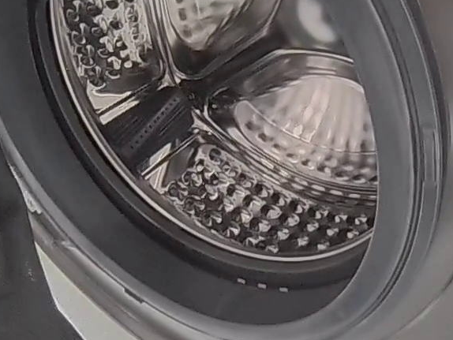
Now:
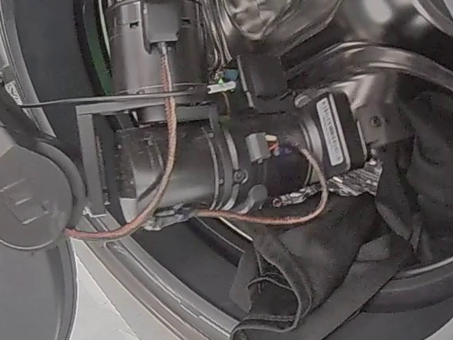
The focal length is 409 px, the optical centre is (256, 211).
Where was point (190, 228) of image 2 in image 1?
[134, 223]
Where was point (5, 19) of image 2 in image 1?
out of view
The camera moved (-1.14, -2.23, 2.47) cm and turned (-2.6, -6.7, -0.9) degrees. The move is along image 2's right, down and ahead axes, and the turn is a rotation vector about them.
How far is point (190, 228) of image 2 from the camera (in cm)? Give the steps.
Same point in image 1: (134, 223)
Lens distortion: small
With the camera's turn undone = (134, 223) rotated by (2.6, 6.7, 0.9) degrees = (185, 203)
Parallax in y = 203 - 228 = -25 px
Pixels from centre = 203 - 211 = -8 px
Depth = (focal length * move down - pixels from centre * move ahead) / parallax = (409 * (-2.23) - (-8) * 2.47) / (-25) = (-912.07 - (-19.76)) / (-25) = -892.31 / (-25) = 35.7 cm
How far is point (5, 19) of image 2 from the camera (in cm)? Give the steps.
Same point in image 1: out of view, so can't triangulate
Depth: about 21.4 cm
